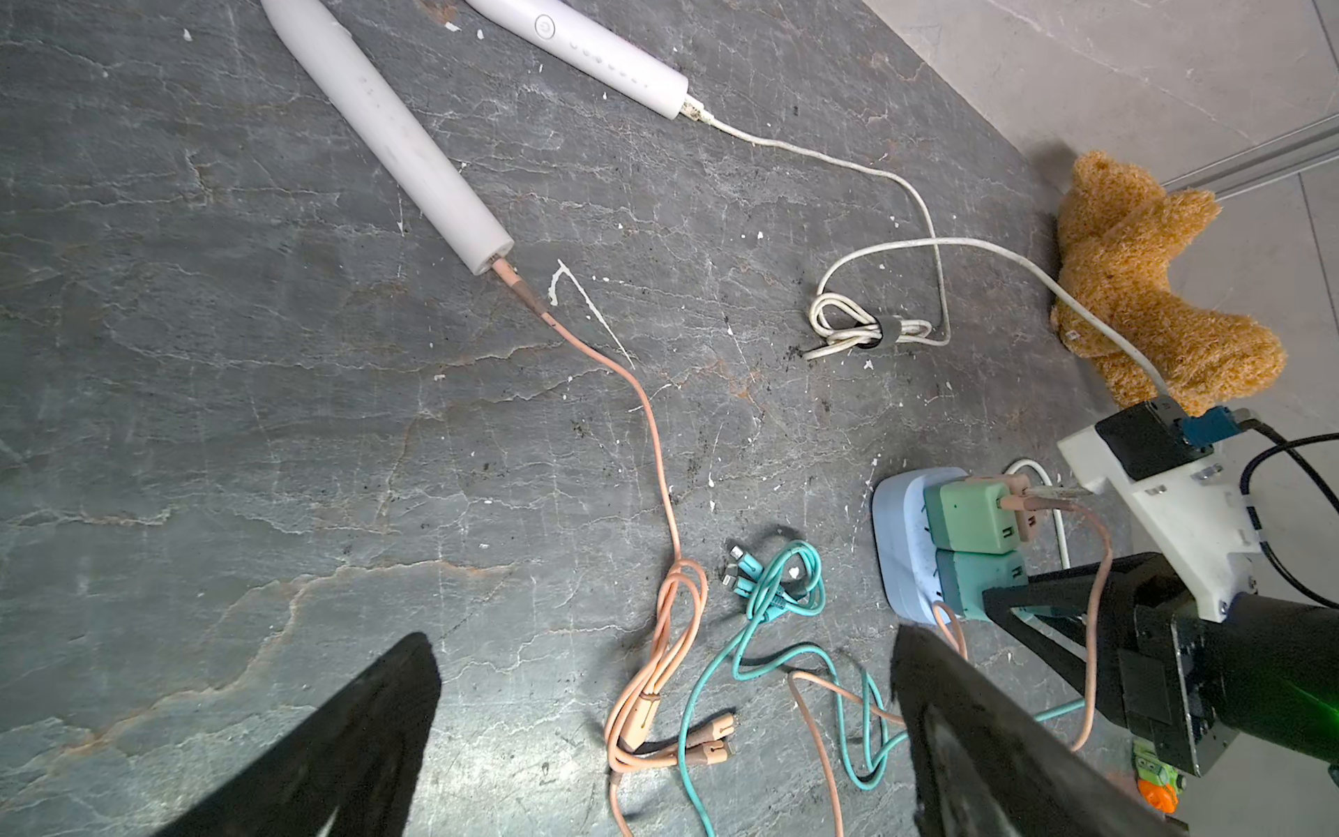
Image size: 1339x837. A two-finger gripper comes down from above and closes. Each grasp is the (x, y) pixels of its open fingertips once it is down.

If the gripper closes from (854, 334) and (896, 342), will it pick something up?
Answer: No

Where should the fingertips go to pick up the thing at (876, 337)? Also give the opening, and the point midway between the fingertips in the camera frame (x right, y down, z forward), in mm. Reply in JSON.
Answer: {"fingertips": [[864, 372], [870, 304]], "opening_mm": 56, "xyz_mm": [157, -46, 368]}

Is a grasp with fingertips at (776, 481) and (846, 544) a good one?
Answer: No

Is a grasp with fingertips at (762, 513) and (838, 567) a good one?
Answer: No

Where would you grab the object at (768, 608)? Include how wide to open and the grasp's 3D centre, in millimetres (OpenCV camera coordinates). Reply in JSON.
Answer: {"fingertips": [[757, 528], [792, 639]], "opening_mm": 67, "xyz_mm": [66, 105, 287]}

